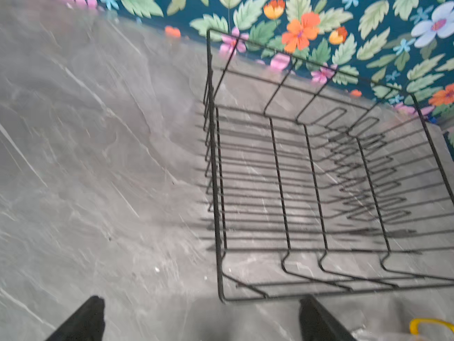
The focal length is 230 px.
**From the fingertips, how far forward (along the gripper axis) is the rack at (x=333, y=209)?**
31.0 cm

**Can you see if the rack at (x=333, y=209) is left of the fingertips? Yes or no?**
no

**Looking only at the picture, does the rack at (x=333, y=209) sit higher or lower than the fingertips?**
higher

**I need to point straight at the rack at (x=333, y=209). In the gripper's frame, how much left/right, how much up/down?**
right: 25.6 cm / down: 16.7 cm

